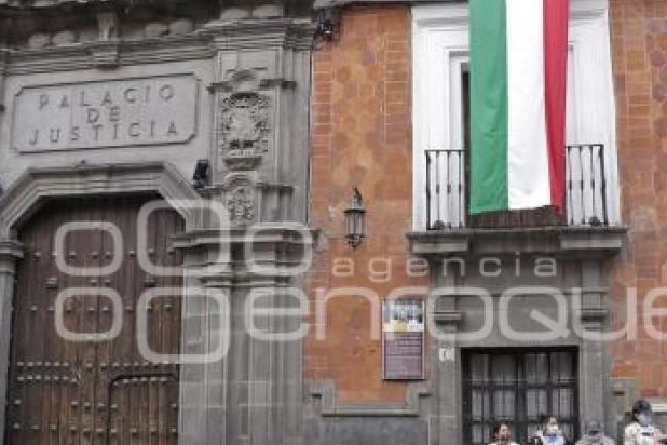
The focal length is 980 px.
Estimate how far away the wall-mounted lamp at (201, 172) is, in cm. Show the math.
Edge pixels: (202, 158), (201, 189)
True span ~ 36.5 cm
Span in the image = sqrt((202 - 201)**2 + (189 - 158)**2) = 31 px
Distance = focal length * true span / span in the image = 980 * 36.5 / 31 = 1153.9 cm
